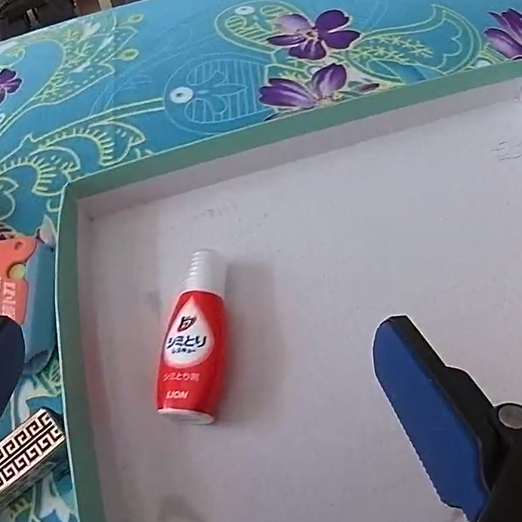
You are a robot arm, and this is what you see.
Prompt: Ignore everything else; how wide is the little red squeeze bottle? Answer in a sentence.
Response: Side to side, the width of the little red squeeze bottle is about 2.4 cm.

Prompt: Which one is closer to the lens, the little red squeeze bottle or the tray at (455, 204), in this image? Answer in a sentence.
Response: The little red squeeze bottle and the tray at (455, 204) differ in depth, and the closer of them is the little red squeeze bottle.

